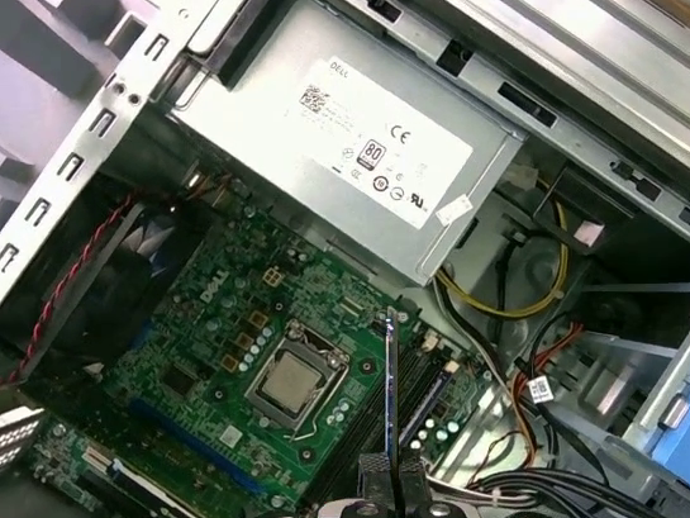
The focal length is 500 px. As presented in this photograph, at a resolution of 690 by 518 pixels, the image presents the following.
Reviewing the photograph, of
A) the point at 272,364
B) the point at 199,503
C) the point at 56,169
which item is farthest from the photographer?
the point at 272,364

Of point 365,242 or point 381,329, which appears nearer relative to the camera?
point 365,242

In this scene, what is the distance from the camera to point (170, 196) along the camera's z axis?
10.62 inches

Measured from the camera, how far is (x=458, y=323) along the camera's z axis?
0.351 metres

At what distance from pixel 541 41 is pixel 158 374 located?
31.0cm

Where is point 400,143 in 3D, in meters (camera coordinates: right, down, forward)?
(0.024, -0.049, 0.217)

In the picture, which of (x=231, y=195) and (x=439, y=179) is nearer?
(x=439, y=179)

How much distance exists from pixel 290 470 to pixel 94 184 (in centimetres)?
23.2

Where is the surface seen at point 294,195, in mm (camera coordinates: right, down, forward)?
(-22, -27, 218)

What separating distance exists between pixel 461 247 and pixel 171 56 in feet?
0.764

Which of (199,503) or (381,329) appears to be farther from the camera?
(381,329)

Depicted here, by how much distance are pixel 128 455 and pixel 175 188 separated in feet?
0.517

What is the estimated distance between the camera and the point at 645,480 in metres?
0.299

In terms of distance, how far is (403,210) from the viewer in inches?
8.49

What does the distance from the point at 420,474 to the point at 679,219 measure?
0.155 metres

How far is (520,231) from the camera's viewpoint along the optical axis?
0.365 meters

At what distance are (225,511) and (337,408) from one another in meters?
0.097

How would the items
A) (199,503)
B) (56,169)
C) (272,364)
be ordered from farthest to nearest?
1. (272,364)
2. (199,503)
3. (56,169)

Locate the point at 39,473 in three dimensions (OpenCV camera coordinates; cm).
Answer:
(-21.3, 15.0, 34.9)

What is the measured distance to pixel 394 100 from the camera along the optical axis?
219 millimetres

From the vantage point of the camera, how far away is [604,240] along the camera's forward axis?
215mm

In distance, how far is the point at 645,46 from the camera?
37.2 centimetres

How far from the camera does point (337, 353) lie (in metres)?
0.349
